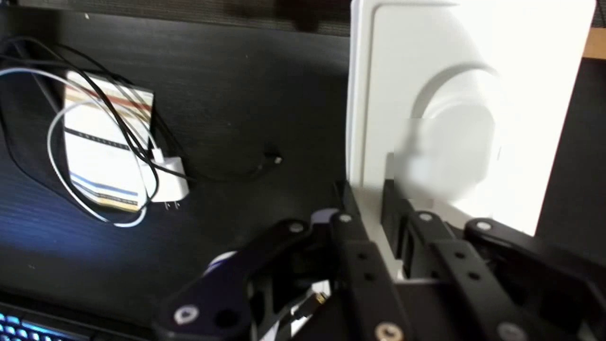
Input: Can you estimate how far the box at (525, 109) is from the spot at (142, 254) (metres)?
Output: Roughly 0.457 m
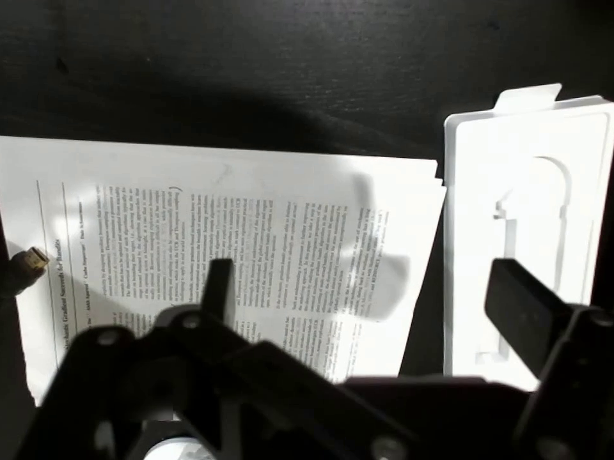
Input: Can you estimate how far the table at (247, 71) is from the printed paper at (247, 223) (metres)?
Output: Roughly 0.095 m
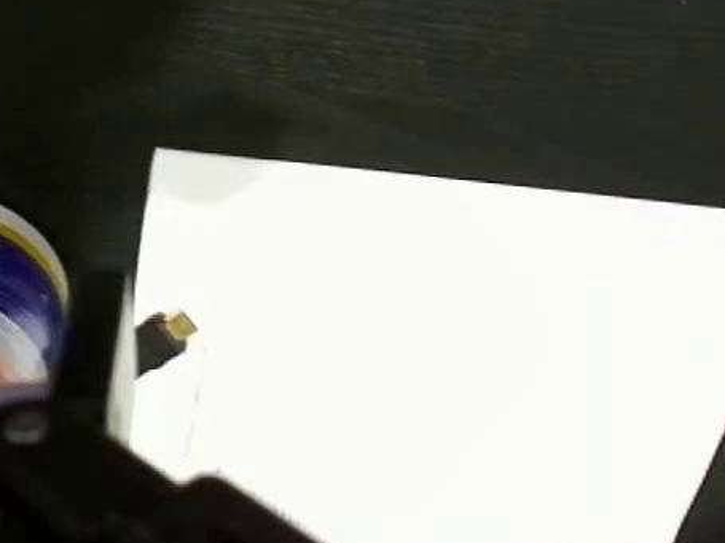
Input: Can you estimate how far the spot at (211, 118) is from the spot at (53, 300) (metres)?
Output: Roughly 0.097 m
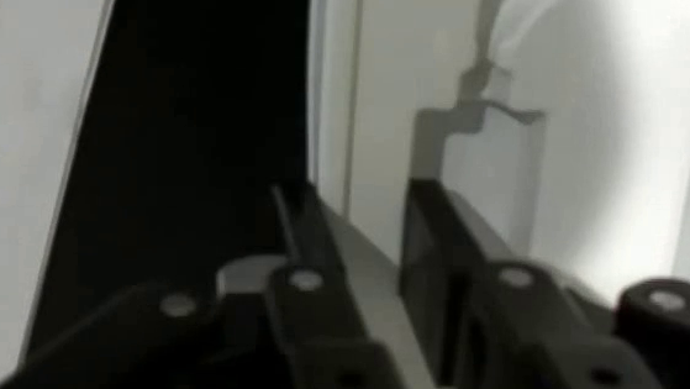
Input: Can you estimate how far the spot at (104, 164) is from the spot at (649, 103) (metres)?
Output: Roughly 0.156 m
